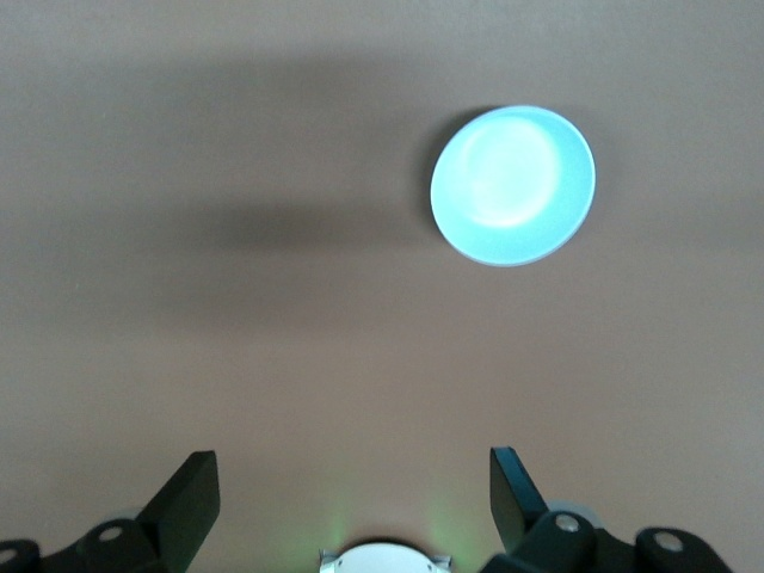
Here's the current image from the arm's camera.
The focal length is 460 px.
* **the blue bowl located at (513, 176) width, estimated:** 12 centimetres
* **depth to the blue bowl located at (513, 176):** 38 centimetres
